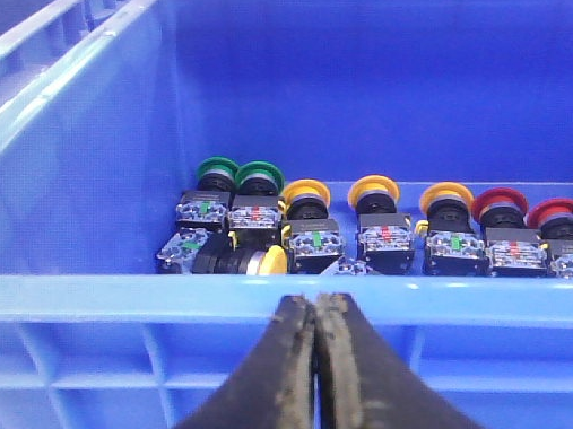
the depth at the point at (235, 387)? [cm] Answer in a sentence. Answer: The camera sees the point at (235, 387) at a depth of 8 cm.
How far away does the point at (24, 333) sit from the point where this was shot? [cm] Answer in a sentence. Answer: The point at (24, 333) has a depth from the camera of 15 cm.
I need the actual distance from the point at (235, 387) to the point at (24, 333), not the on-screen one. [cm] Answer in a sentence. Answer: The actual distance between the point at (235, 387) and the point at (24, 333) is close to 9 cm.
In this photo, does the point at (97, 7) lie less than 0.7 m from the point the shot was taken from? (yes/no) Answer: Yes.
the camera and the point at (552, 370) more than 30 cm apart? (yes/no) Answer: No.
